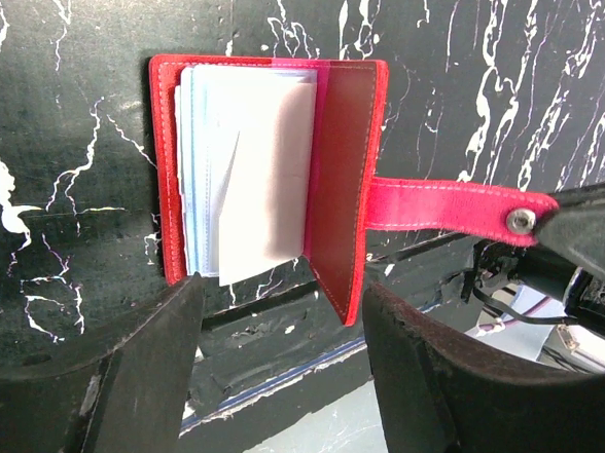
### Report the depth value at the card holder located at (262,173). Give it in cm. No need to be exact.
~19 centimeters.

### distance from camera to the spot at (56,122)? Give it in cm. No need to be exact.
~14 centimeters.

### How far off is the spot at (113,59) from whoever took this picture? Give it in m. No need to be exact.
~0.15 meters.

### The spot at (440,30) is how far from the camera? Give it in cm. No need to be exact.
~25 centimeters.

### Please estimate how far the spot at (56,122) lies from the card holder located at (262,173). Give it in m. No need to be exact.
~0.08 meters.

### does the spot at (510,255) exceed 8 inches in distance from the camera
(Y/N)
Y.

